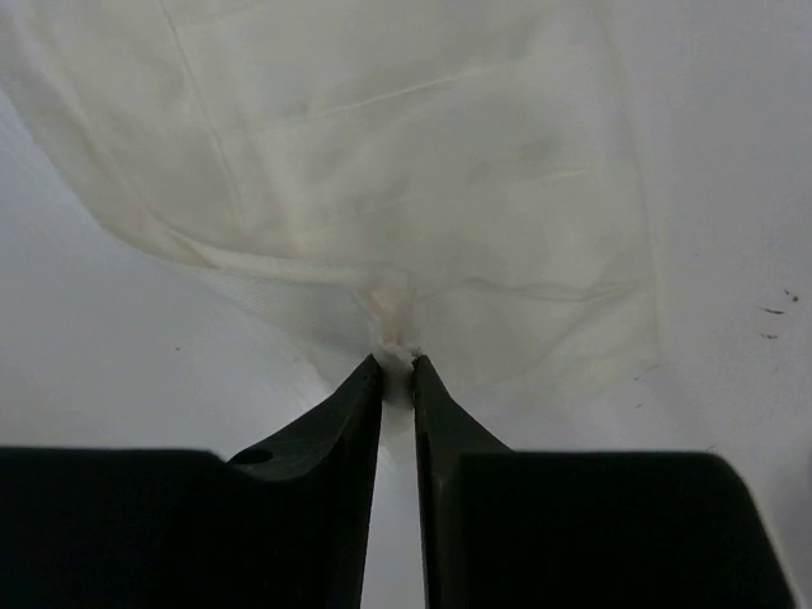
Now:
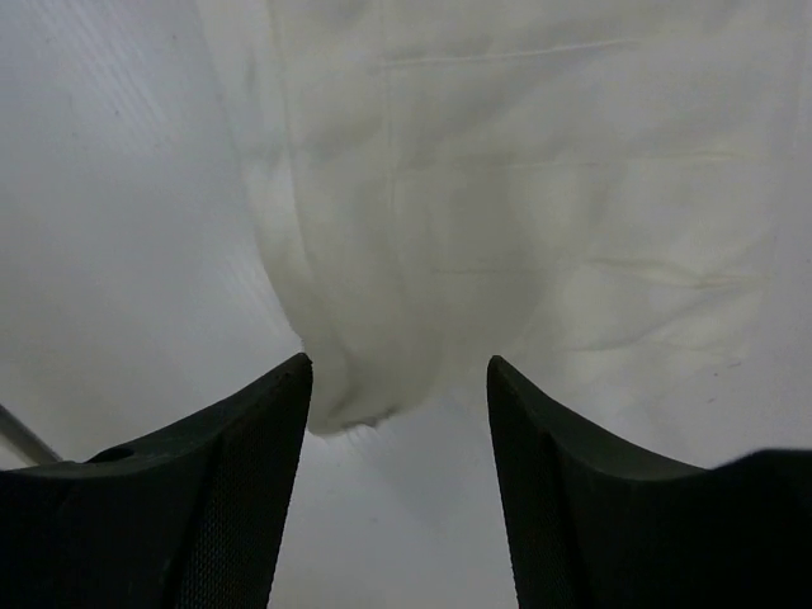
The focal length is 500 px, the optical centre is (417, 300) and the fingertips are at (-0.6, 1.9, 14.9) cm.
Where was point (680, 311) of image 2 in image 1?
[576, 323]
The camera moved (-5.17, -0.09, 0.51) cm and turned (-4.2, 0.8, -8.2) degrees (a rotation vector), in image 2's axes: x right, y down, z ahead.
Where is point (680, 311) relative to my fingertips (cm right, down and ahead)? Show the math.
Same point in image 1: (576, 323)
Lens distortion: small
Without the rotation = (576, 323) rotated by (4.2, -0.8, 8.2) degrees = (566, 308)
Shift in x = 566 − 680 = -114 px
Pixels from centre = 566 − 417 = 149 px
Depth = (focal length × move right − pixels from centre × move ahead) / shift = (500 × (-5.17) − 149 × 0.51) / (-114) = (-2585 − 75.99) / (-114) = -2660.99 / (-114) = 23.3 cm
Right of the camera = (x − centre x) × depth / focal length = (680 − 417) × 23.3 / 500 = 12.3 cm
Down from the camera = (y − centre y) × depth / focal length = (311 − 300) × 23.3 / 500 = 0.5 cm
From the fingertips = (right, down, depth) − fingertips = (12.3, 0.5, 23.3) − (-0.6, 1.9, 14.9) = (12.9, -1.4, 8.4) cm
Is that point where the fingertips would close? no
